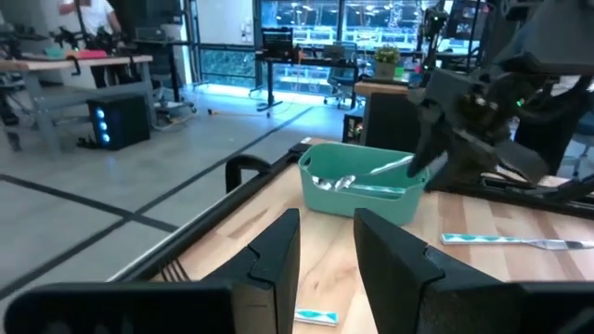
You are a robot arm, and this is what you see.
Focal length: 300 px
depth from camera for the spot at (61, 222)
182.8 cm

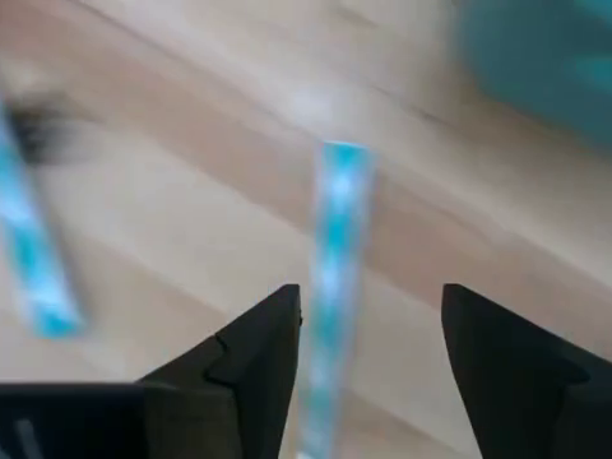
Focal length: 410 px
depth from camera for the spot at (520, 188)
15.7 cm

